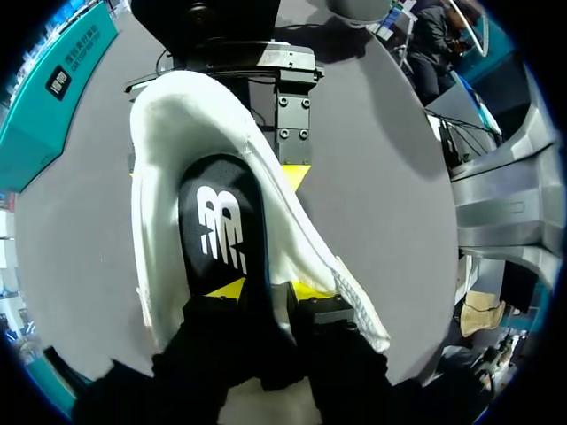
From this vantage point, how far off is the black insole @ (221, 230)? 119 mm
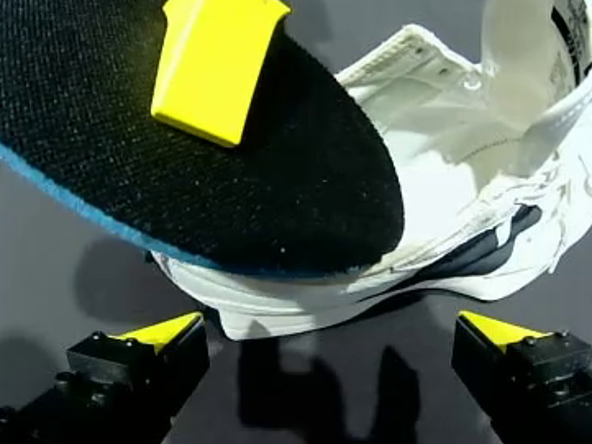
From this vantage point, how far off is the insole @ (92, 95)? 52 mm
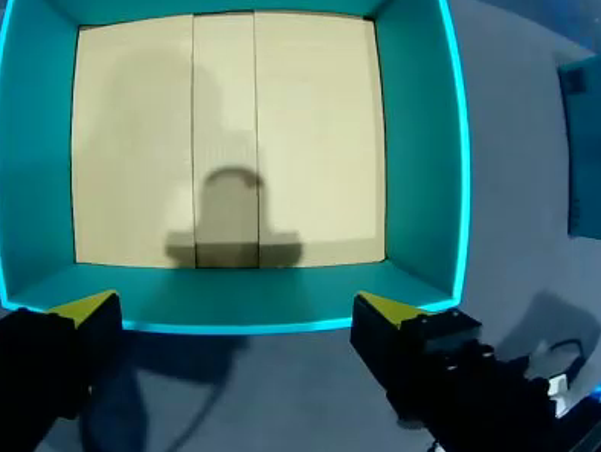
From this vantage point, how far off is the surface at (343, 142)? 340 mm
